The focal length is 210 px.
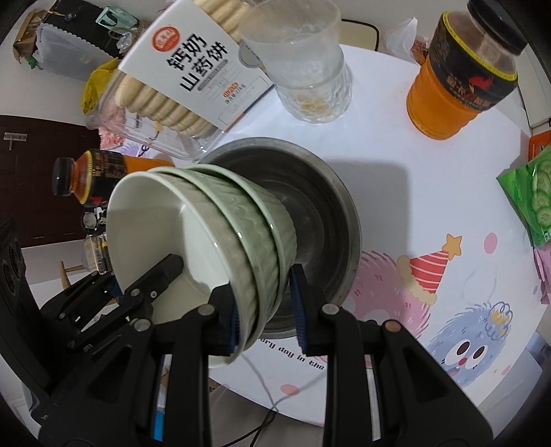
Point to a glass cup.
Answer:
[303,62]

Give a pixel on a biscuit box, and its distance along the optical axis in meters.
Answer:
(186, 75), 0.155 meters

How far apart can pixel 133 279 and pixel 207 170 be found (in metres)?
0.10

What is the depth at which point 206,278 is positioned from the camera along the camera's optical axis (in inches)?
5.77

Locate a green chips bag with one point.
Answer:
[530,196]

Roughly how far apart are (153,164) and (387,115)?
11.18 inches

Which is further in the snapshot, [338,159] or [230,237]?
[338,159]

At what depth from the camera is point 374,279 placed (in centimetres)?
19.2

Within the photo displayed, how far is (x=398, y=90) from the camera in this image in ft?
0.55

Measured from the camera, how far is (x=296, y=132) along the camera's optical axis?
214 mm

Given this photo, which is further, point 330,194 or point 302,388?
point 302,388

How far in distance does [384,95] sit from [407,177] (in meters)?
0.09

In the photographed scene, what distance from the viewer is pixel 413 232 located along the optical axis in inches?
6.90

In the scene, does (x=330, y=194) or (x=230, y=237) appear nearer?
(x=230, y=237)

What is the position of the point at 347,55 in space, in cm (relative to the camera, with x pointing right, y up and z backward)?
(9.7, 19.2, -18.4)

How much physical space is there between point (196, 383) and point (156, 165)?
0.26m

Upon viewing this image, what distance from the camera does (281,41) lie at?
97 millimetres

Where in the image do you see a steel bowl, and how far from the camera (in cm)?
(320, 220), 19.8 cm

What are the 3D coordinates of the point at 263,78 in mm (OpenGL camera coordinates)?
(-3, 156, -203)

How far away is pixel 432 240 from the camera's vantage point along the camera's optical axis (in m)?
0.17

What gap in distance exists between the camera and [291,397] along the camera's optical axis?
23.3 cm
